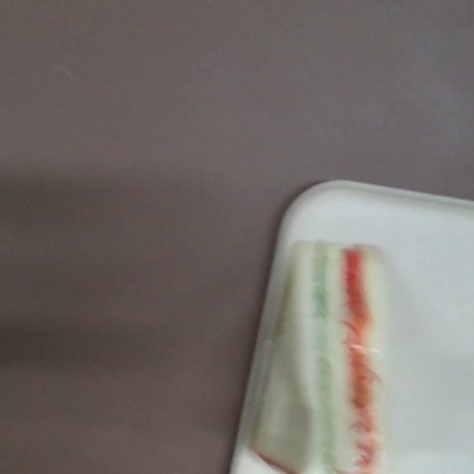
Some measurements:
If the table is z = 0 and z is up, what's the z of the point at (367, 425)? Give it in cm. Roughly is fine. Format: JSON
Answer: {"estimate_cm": 6}
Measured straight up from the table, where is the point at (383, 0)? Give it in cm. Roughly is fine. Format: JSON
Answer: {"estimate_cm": 0}
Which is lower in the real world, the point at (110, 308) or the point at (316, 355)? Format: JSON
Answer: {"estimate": "point at (110, 308)"}
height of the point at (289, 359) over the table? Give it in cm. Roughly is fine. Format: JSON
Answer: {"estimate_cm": 3}
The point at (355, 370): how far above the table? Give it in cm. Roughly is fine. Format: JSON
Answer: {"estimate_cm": 5}
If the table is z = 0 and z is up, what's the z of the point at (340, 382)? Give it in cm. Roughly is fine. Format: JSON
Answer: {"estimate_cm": 5}
